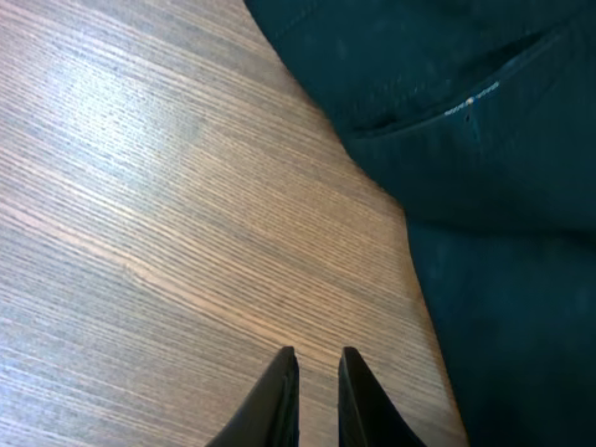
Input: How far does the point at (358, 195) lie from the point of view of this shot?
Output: Looks like 23.9 centimetres.
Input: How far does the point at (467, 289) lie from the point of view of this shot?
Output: Looks like 22.9 centimetres.
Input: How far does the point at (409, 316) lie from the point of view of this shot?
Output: Looks like 24.3 centimetres.
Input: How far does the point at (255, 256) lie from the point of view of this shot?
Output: Looks like 23.5 centimetres.
